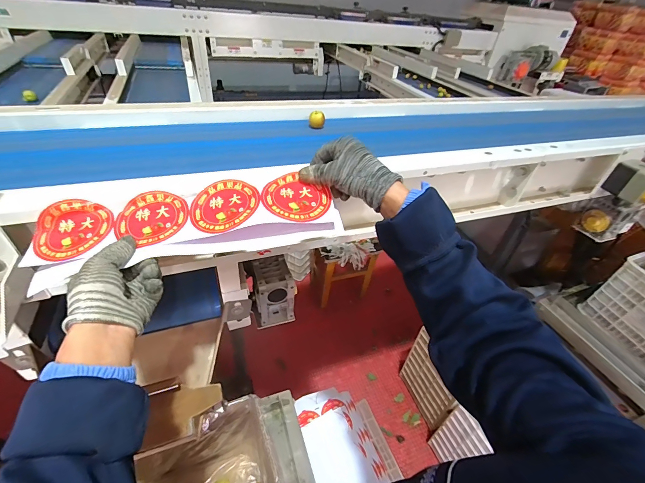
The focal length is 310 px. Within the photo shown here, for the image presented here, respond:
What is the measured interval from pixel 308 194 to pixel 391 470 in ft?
3.076

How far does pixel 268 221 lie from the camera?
0.370 metres

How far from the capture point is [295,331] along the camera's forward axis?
1.707 metres

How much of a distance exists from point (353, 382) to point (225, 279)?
1266 mm

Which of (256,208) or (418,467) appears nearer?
(256,208)

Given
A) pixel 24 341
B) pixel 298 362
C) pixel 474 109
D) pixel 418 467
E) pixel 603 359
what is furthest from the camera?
pixel 298 362

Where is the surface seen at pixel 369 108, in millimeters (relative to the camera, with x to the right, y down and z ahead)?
(121, -347, 802)

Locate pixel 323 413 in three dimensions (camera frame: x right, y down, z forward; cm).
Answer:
(0.4, 57.4, 102.3)

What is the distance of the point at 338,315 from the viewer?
81.83 inches

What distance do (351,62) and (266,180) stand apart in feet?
8.402

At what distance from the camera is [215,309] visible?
0.623 metres

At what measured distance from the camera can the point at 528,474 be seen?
8.73 inches

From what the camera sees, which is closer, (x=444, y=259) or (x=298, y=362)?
(x=444, y=259)

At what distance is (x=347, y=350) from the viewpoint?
175.3 centimetres

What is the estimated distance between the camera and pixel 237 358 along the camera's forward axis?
129.4 cm

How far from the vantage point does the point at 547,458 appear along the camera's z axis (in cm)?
21.9

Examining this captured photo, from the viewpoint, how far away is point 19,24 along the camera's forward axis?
73.35 inches

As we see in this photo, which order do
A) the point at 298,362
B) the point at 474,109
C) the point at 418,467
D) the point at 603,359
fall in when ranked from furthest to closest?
the point at 298,362, the point at 418,467, the point at 603,359, the point at 474,109

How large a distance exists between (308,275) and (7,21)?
2384 mm

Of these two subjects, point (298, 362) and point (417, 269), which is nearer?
point (417, 269)

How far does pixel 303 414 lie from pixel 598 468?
3.136 ft

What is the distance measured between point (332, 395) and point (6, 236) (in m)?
0.983

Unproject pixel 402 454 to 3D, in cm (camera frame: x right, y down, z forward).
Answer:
(36.4, 97.0, 140.1)
